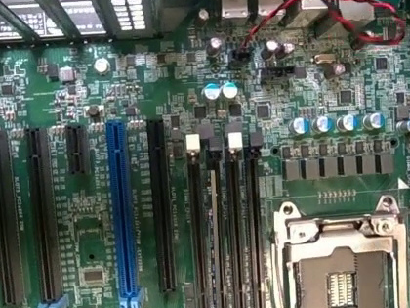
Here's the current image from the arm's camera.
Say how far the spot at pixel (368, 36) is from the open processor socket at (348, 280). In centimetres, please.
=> I get 13.2 cm.
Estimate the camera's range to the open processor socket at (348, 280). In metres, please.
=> Close to 0.213 m.
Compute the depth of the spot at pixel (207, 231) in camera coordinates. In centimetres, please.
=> 20.4 cm, roughly.
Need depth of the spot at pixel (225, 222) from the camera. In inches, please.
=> Its depth is about 8.1 in.
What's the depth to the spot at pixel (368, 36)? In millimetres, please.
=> About 206 mm.
